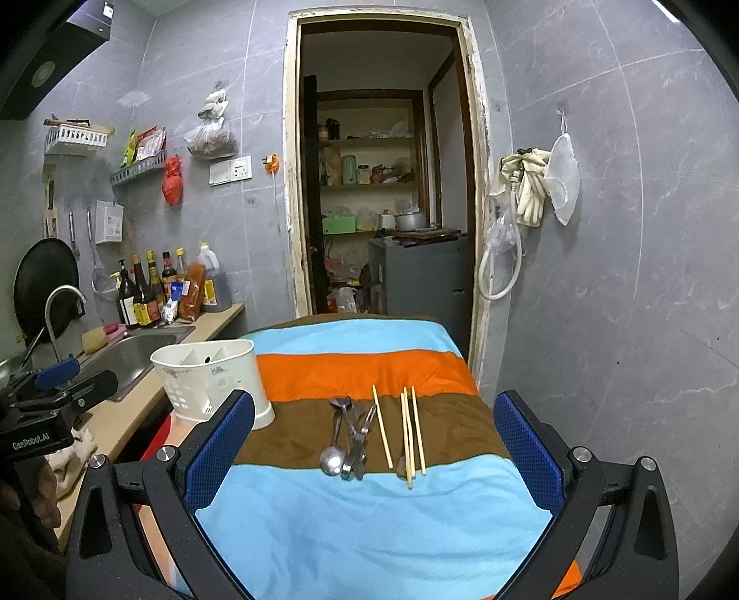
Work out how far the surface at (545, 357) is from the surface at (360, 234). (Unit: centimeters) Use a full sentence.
As the crow flies, the surface at (545, 357) to the surface at (360, 234) is 175.8 centimeters.
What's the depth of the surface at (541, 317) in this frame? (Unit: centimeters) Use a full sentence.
The surface at (541, 317) appears at a camera distance of 86.2 centimeters.
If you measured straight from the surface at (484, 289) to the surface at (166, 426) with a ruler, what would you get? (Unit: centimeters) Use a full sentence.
The direct distance between the surface at (484, 289) and the surface at (166, 426) works out to 109.7 centimeters.
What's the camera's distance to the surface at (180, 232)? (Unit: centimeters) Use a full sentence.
Measured from the camera, the surface at (180, 232) is 89.6 centimeters away.
